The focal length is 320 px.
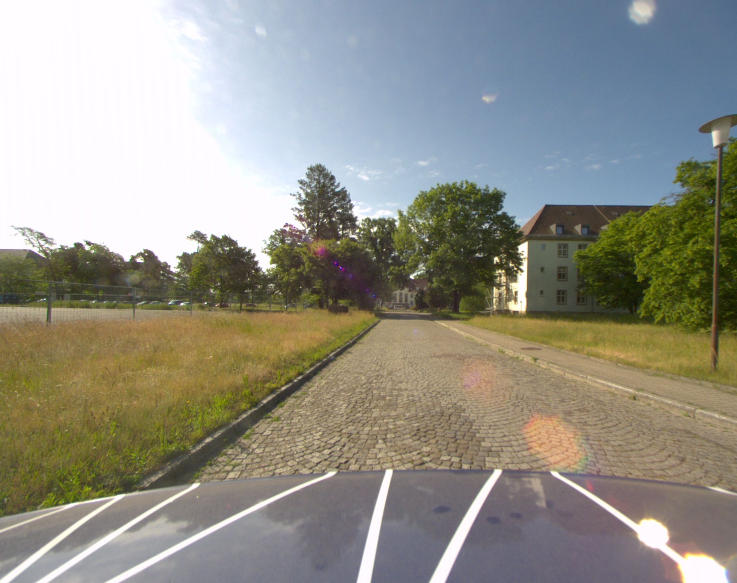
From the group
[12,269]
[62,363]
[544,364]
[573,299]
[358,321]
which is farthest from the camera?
[12,269]

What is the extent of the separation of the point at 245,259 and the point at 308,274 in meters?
9.38

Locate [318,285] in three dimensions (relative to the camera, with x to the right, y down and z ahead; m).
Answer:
(-8.17, -1.00, 54.48)

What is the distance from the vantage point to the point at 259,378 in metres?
6.28

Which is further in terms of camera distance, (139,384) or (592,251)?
(592,251)

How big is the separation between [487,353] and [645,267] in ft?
35.5

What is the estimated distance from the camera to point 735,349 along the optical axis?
919cm

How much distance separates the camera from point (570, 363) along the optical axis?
30.0ft

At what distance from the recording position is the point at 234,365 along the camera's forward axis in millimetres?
6724

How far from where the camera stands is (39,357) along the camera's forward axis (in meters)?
5.69

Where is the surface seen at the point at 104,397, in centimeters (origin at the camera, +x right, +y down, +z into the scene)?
(-317, 129, 405)

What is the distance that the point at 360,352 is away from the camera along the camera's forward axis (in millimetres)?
12076

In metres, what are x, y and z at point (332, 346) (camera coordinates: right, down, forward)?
(-1.16, 1.81, 10.71)

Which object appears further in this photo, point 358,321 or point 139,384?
point 358,321

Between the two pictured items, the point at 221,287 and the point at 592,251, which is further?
the point at 221,287

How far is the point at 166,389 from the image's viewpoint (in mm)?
4792

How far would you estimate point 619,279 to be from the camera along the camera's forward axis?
36784 mm

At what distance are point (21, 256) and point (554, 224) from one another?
335 feet

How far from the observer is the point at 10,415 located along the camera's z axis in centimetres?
396

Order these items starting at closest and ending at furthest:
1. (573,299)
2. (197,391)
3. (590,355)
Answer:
(197,391), (590,355), (573,299)

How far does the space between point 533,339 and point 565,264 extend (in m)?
39.7

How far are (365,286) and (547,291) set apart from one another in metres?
27.1

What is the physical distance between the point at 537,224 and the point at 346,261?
100 feet
